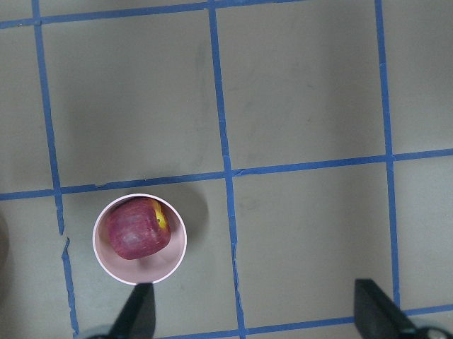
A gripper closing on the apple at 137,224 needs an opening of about 74 millimetres.
